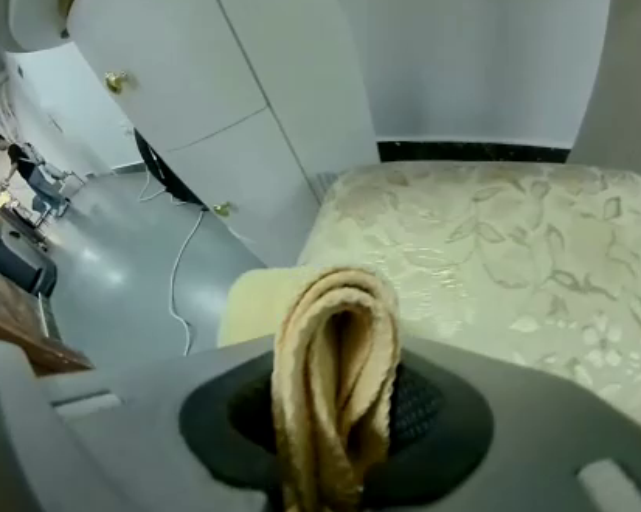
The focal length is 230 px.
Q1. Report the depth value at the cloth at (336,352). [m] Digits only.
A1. 0.092

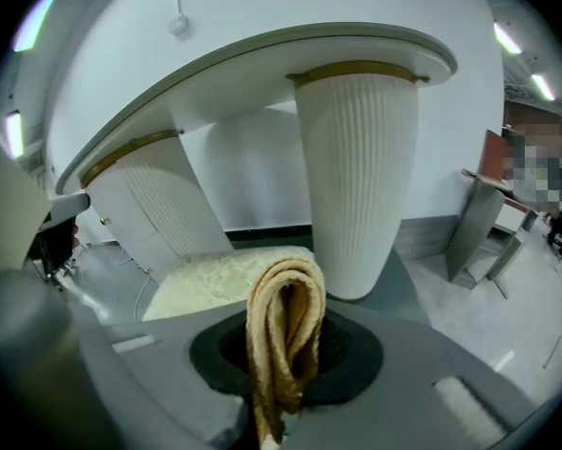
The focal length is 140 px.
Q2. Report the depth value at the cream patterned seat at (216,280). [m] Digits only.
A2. 0.245

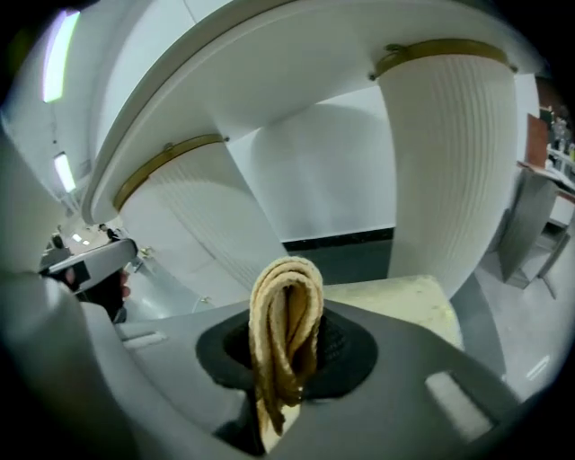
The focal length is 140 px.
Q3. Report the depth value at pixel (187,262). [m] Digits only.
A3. 0.279

